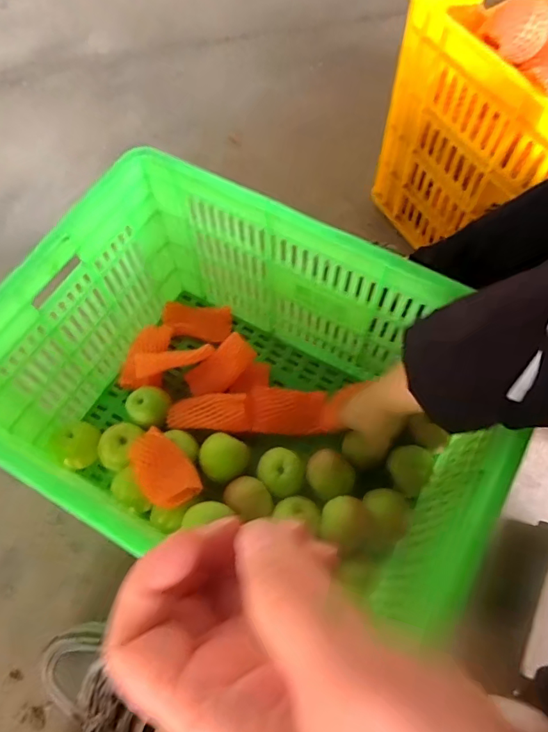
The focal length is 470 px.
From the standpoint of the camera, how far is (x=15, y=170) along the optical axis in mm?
970

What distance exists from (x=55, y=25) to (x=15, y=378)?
100.4 cm

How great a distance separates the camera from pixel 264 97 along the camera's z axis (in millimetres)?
1070

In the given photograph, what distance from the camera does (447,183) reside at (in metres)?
0.699

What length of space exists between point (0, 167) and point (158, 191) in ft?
1.856

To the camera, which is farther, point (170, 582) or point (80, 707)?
point (80, 707)

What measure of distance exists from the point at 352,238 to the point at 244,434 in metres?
0.304

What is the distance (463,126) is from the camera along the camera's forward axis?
0.637 meters

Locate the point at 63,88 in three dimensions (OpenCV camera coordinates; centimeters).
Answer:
(-45.9, -59.9, 106.2)

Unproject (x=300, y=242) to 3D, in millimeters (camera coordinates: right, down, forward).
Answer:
(30, -136, 538)

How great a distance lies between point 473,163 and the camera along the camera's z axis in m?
0.633

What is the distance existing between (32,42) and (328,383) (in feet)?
3.466

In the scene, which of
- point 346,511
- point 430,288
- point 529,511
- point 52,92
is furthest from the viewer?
point 52,92

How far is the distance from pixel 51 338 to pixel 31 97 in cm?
75.7

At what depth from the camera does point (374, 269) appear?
1.676ft

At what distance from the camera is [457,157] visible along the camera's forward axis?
2.150 ft

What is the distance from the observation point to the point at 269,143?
0.973 metres

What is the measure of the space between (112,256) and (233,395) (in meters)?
0.241

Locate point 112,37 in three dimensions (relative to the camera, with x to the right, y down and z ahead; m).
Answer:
(-0.364, -0.731, 1.103)

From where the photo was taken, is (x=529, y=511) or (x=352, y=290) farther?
(x=529, y=511)

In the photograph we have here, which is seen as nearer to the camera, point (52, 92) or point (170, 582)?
point (170, 582)

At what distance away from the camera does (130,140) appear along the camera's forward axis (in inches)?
37.50

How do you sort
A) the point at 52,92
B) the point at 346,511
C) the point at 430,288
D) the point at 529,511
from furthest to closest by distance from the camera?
the point at 52,92, the point at 529,511, the point at 346,511, the point at 430,288
